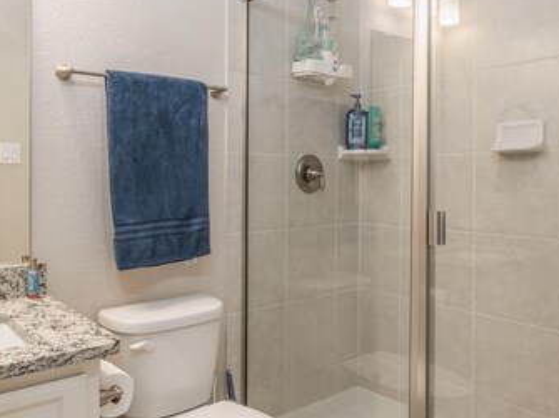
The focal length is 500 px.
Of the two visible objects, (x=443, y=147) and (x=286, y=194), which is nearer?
(x=443, y=147)

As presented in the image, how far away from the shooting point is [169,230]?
164 centimetres

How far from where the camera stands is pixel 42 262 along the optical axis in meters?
1.42

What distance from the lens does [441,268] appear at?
1.59 m

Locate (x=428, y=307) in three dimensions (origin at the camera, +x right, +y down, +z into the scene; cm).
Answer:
(42, 29, 156)

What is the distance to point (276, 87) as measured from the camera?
6.38 feet

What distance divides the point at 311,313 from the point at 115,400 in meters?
0.98

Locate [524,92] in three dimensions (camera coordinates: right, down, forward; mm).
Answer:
(740, -364, 1649)

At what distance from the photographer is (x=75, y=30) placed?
146 cm

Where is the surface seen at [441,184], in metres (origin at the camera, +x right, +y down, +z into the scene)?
(0.47, -0.08, 1.56)

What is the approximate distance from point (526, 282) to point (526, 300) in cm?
6

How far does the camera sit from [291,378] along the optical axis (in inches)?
80.6

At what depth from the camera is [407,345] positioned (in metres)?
1.68

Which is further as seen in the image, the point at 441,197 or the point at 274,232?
the point at 274,232

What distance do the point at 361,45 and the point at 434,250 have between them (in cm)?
78

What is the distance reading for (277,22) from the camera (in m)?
1.91

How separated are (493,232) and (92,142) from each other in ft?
4.33

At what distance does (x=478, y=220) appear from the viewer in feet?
5.63

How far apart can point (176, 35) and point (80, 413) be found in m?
1.25

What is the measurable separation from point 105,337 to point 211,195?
86cm

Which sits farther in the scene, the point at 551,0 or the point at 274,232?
the point at 274,232
